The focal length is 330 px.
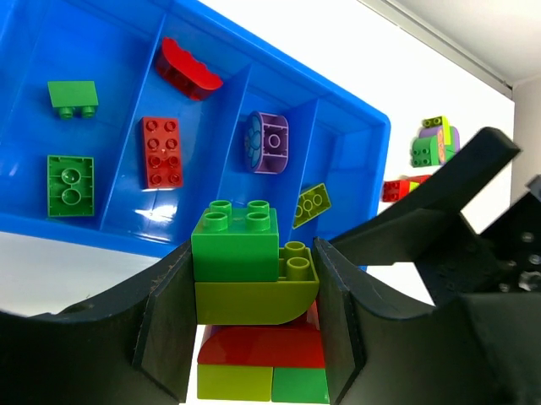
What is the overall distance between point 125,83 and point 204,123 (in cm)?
8.1

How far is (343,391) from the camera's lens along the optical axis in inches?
3.42

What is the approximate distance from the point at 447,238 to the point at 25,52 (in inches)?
12.88

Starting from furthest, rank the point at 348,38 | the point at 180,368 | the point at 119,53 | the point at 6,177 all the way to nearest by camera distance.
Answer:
the point at 348,38 → the point at 119,53 → the point at 6,177 → the point at 180,368

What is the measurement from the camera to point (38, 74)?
0.265 m

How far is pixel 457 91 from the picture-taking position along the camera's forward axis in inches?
23.79

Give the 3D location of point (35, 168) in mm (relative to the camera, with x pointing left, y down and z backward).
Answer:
(191, -28, -263)

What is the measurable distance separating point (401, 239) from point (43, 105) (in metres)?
0.292

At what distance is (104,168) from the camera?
0.946ft

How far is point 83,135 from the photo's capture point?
0.281m

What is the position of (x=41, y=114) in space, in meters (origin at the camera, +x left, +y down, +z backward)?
(0.188, -0.072, -0.266)

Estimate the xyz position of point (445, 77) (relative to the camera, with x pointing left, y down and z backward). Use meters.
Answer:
(-0.306, -0.224, -0.584)

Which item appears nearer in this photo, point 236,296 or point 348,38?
point 236,296

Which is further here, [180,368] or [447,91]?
[447,91]

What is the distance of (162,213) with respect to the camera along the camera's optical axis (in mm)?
316

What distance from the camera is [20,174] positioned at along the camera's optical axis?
258 mm

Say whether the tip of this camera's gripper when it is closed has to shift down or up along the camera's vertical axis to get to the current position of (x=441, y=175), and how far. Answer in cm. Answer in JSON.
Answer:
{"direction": "up", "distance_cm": 3.4}

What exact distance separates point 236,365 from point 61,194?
205mm

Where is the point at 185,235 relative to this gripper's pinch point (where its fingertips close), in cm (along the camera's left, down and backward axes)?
(8.0, 1.4, -17.8)

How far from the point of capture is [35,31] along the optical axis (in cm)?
25.6

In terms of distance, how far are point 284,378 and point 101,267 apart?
0.720ft

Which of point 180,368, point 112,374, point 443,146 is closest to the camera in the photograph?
point 112,374

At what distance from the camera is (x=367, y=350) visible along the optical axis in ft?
0.213

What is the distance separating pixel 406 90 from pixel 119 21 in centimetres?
42.0

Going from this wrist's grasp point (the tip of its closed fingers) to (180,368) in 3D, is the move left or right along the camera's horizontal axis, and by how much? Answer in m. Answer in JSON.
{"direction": "left", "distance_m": 0.024}

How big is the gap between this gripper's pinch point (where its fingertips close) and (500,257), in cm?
14.1
